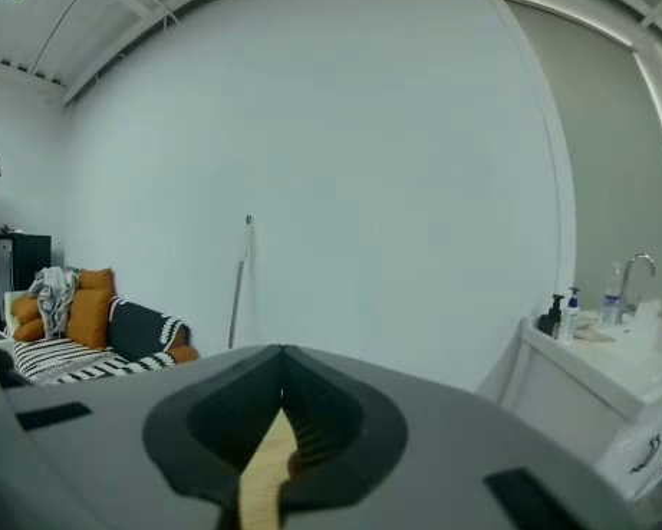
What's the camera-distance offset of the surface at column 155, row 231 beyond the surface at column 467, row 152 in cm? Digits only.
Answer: 23.3
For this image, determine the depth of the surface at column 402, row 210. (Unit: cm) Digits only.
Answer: 66.7
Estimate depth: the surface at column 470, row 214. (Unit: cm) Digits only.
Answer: 63.3
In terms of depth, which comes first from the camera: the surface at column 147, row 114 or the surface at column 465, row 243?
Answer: surface at column 465, row 243
